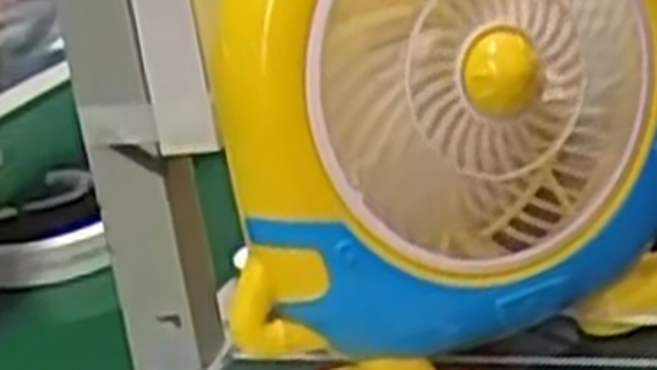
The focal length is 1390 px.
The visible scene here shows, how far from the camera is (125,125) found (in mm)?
688

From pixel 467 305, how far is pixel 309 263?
0.279 feet

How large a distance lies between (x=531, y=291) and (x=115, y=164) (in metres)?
0.213

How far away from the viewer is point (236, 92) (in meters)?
0.634

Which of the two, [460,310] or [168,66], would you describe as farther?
[168,66]

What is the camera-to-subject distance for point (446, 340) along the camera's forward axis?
66.4 centimetres

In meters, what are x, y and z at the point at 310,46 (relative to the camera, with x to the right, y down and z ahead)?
(-0.008, -0.060, 0.605)

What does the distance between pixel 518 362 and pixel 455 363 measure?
3.5 centimetres

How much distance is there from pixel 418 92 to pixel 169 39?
0.158 m

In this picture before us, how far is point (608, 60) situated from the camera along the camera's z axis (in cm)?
67.4

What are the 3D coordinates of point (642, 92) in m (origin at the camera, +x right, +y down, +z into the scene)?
(0.157, -0.046, 0.683)

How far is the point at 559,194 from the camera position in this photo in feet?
2.461

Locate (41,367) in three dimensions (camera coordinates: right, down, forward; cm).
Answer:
(-18.6, 11.8, 92.6)

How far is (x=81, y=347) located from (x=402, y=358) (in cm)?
34.1

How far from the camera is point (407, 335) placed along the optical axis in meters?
0.654

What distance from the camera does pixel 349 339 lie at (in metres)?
0.647

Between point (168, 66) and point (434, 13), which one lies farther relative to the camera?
point (168, 66)

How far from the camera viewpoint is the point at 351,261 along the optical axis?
2.030 feet

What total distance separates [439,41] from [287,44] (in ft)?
0.232

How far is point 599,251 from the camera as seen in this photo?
681 millimetres
